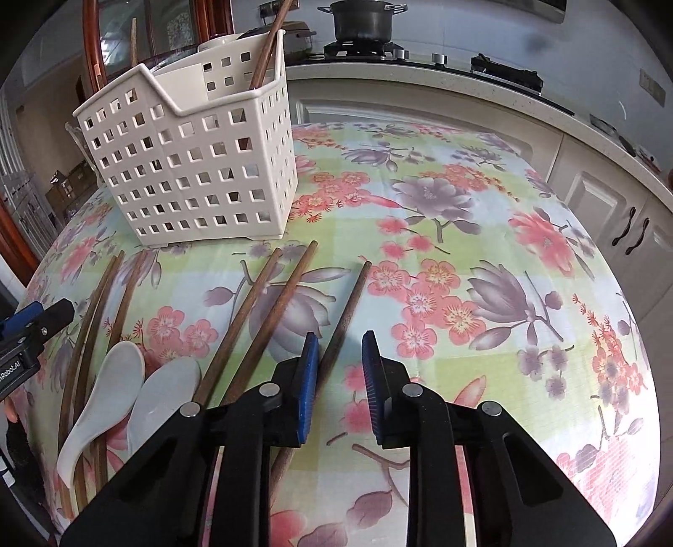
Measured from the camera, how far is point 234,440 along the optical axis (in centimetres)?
5.3

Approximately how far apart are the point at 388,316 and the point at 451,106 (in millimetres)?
534

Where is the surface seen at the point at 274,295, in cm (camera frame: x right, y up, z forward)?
(-4.0, -1.1, 15.7)

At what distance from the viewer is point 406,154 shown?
28.2 centimetres

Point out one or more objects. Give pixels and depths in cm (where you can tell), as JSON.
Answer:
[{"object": "thinner chopstick group", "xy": [92, 311]}, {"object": "pot", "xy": [361, 21]}, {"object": "white perforated utensil basket", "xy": [189, 160], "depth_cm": 13.0}, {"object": "floral cloth", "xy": [504, 274], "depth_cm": 16.0}]

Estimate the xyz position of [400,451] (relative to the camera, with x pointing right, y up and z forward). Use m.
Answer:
(0.029, -0.079, 0.097)

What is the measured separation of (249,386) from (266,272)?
76mm

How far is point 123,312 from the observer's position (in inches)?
5.89

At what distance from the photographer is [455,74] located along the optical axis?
369 mm

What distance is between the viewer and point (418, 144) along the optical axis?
307mm

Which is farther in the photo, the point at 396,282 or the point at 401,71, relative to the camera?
the point at 401,71

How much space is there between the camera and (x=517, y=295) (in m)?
0.148

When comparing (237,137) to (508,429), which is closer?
(508,429)

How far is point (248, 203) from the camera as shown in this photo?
0.523 feet

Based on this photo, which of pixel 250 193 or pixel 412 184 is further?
pixel 412 184

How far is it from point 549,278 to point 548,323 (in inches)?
1.78

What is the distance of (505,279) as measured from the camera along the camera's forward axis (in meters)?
0.156

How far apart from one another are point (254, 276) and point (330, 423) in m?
0.105
